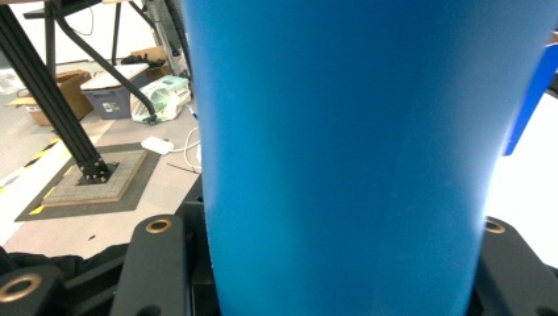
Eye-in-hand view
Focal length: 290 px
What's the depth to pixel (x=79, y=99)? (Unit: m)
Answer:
The depth is 2.30 meters.
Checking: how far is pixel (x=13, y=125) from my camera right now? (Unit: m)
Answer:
Somewhere near 2.34 meters.
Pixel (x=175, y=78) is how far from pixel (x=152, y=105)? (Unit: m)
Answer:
Roughly 0.40 meters.
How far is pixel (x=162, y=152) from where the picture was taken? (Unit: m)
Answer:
I'd estimate 1.76 meters.
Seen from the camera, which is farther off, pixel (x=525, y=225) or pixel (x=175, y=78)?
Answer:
Pixel (x=175, y=78) is the farther one.
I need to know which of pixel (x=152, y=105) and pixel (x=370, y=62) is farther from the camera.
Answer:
Pixel (x=152, y=105) is more distant.
